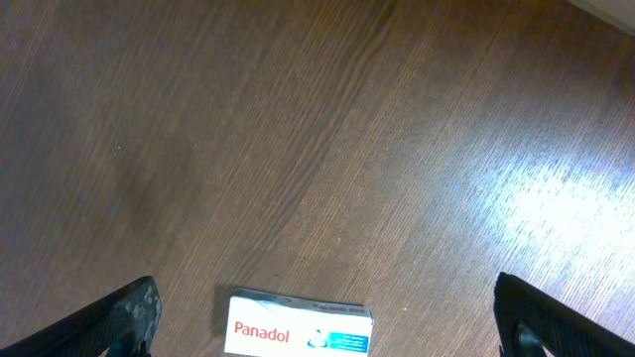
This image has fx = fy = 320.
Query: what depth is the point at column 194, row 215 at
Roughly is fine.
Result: I'd say 12 inches.
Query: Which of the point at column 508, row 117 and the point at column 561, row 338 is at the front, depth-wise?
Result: That's the point at column 561, row 338.
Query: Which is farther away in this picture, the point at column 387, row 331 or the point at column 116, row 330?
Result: I'd go with the point at column 387, row 331.
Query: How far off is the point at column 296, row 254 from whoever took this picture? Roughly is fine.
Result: 12 inches from the camera.
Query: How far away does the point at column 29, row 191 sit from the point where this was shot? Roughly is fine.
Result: About 12 inches.
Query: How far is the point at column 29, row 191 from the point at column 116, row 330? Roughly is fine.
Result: The distance is about 13 inches.
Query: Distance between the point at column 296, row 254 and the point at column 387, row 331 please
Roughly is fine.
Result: I get 4 inches.
